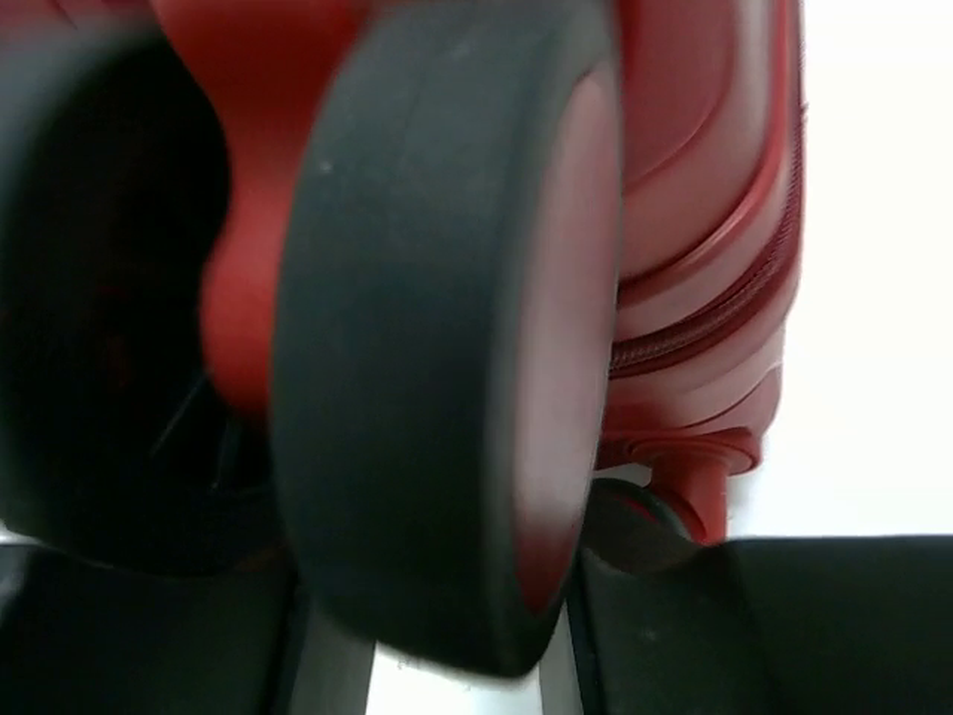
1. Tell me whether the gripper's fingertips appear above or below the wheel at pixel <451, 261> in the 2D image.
In the 2D image, the gripper's fingertips are below the wheel at pixel <451, 261>.
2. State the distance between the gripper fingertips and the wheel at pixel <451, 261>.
Close to 10.5 cm.
